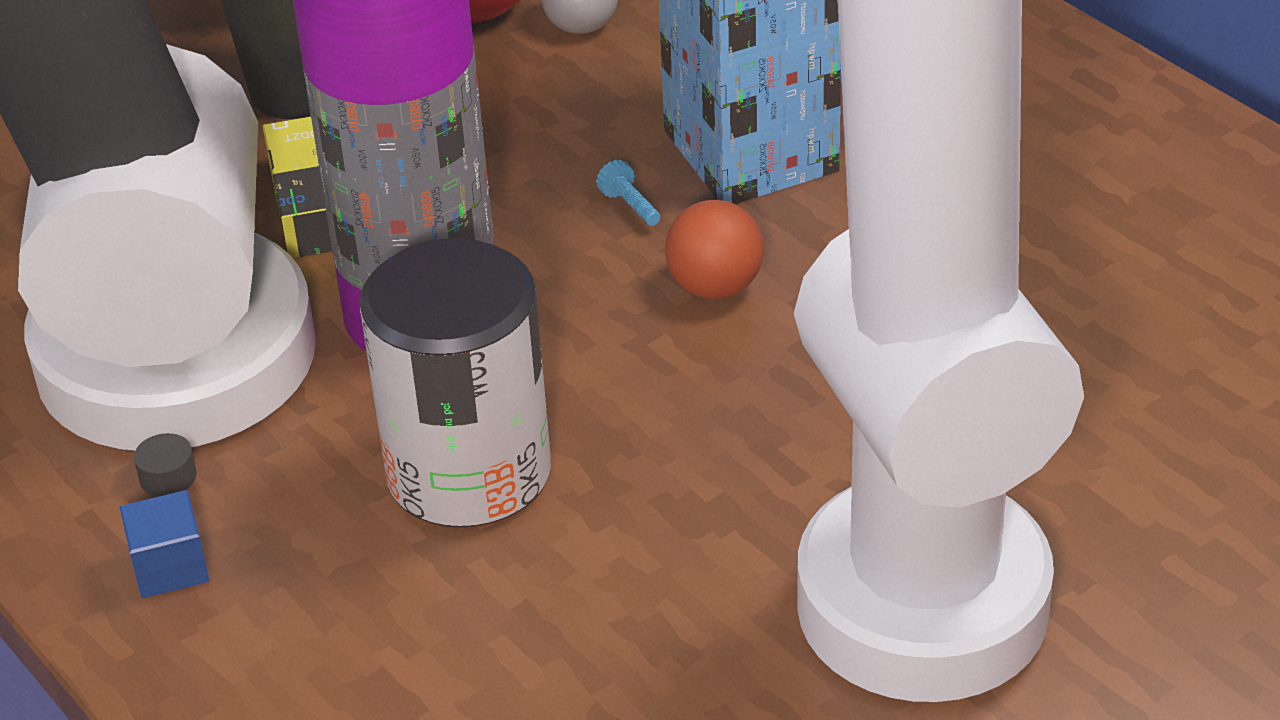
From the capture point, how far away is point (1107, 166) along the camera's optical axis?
1265 millimetres

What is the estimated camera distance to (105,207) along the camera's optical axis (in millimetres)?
1052

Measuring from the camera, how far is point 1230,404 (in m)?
1.13

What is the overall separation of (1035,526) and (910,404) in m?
0.16

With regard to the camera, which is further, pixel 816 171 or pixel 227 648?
pixel 816 171

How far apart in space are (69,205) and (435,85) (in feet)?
0.54

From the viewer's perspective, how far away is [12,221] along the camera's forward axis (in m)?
1.27

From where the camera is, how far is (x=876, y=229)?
0.88 m

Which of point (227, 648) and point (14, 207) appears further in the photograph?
point (14, 207)

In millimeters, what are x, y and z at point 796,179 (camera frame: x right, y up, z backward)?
(79, 91, -1261)

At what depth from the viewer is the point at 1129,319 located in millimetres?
1178

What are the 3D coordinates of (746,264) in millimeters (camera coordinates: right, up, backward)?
(50, 45, -1175)

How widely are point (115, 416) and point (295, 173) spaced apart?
0.18m

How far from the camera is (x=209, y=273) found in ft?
3.54

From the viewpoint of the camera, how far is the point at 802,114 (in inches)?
48.64

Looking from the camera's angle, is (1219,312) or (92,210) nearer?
(92,210)

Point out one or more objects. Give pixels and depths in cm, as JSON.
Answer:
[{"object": "block", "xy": [164, 544], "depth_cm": 105.3}, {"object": "bolt", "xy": [621, 185], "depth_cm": 125.0}]

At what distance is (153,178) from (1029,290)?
1.379ft
